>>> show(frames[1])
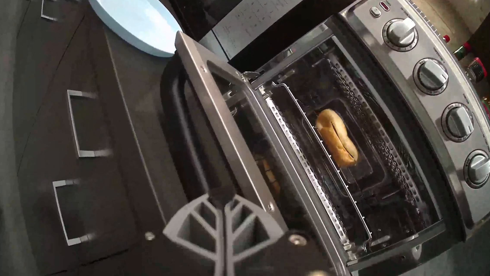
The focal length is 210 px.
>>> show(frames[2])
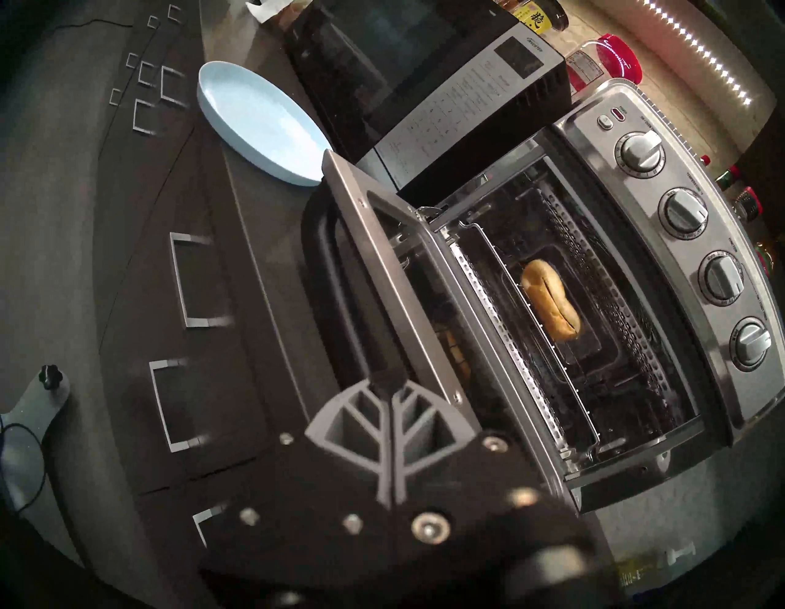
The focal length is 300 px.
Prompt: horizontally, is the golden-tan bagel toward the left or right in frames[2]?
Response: right

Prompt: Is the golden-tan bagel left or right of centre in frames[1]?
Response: right

